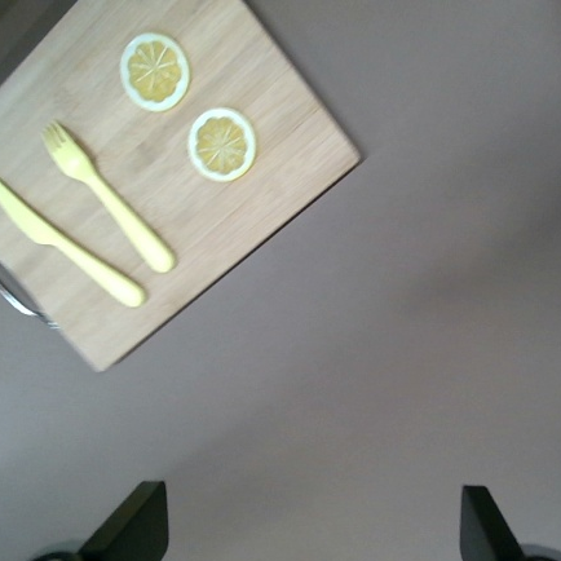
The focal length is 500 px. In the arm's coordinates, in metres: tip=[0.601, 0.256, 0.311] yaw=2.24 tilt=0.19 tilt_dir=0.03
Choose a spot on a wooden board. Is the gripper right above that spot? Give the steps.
Wooden board: pixel (213, 222)
Where the gripper would land: (374, 286)
Gap right in the picture ≈ -0.141 m
Gap up in the picture ≈ 0.060 m
Picture right, in the arm's axes = (cos(yaw), sin(yaw)) = (cos(2.24), sin(2.24)) = (-0.620, 0.784)
Picture up, in the arm's axes = (-sin(yaw), cos(yaw)) = (-0.784, -0.620)
Move = gap right × picture right + gap up × picture up = -0.141 × (-0.620, 0.784) + 0.060 × (-0.784, -0.620) = (0.040, -0.148) m
Goal = tip + move = (0.601, 0.256) + (0.040, -0.148) = (0.641, 0.108) m
Length of the move = √(0.040² + (-0.148)²) = 0.153 m
Lined up (within 0.02 m)? 0.153 ≥ 0.02, so no
